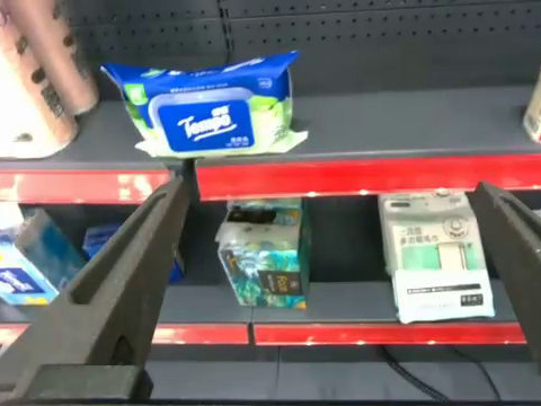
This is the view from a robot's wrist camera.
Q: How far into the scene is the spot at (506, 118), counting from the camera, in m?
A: 0.424
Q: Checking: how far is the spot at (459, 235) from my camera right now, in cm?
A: 69.1
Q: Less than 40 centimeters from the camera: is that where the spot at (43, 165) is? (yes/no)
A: no
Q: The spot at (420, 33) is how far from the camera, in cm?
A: 59.6
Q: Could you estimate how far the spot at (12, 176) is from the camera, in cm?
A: 50.6
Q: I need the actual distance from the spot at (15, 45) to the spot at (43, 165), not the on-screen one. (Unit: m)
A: 0.137
